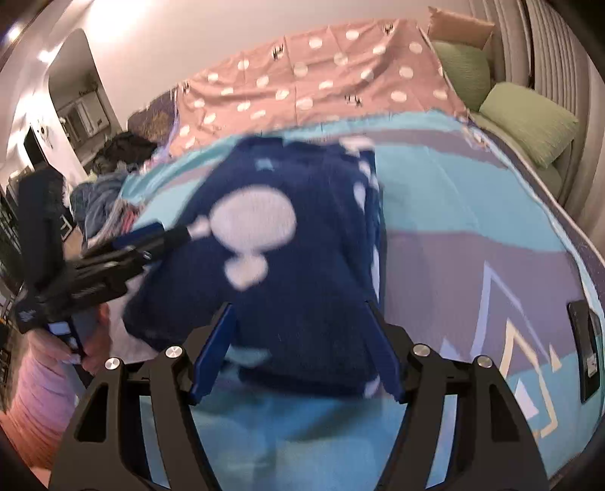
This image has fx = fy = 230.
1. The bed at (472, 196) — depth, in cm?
26 centimeters
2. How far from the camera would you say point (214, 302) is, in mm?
134 millimeters
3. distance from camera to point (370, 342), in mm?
94 millimeters
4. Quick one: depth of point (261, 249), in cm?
15 centimeters
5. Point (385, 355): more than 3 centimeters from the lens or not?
Yep
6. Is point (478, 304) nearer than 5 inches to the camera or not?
Nope
